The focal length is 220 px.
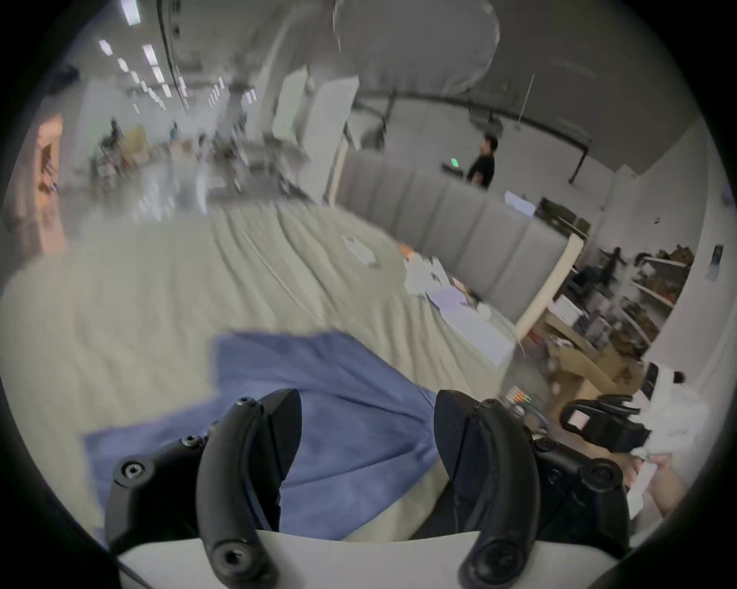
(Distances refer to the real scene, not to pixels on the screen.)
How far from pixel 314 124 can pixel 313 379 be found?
3.670m

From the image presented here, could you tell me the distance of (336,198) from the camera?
1166 millimetres

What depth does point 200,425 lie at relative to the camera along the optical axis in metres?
0.198

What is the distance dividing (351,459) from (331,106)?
350.0cm

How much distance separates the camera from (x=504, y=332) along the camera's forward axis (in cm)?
64.0

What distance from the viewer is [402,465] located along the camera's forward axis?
8.90 inches

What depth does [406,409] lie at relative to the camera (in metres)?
0.306

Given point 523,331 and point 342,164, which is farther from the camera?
point 342,164

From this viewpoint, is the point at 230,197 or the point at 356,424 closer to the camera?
the point at 356,424

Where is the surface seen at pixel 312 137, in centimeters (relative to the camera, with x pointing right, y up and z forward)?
(-87.1, 243.1, 272.2)

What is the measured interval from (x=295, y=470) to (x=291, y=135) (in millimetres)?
4046

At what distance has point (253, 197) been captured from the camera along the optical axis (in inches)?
105.52

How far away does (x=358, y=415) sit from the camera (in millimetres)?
274

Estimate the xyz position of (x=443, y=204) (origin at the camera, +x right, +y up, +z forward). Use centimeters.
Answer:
(28.9, 35.4, 77.4)

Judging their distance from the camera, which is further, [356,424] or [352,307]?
[352,307]

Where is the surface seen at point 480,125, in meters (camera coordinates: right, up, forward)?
(2.995, 4.575, 4.200)

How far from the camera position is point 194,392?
0.236 meters

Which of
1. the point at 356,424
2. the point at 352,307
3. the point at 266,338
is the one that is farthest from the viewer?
the point at 352,307

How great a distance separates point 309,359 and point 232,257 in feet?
1.293

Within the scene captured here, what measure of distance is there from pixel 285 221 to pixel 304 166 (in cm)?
284.5

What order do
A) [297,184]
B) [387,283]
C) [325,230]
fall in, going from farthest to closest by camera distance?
[297,184], [325,230], [387,283]

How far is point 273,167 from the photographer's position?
3.958 metres

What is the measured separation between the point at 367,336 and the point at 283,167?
4365mm
